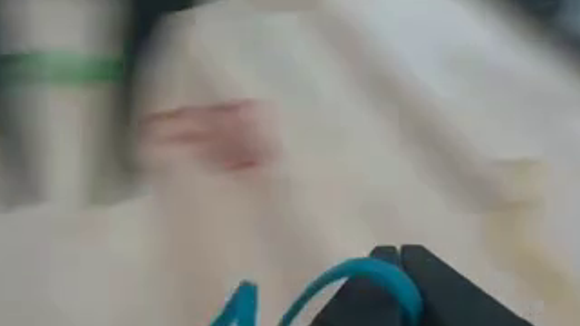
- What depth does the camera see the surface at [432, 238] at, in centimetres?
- 32.9 cm from the camera.
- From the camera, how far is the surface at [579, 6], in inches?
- Somewhere near 118.9 in.
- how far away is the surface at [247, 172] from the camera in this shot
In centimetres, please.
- 35.9 cm from the camera.
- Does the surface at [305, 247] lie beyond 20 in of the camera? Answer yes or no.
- No
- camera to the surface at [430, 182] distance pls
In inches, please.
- 14.5 in, roughly.
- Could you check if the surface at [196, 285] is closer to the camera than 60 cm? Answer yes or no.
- Yes
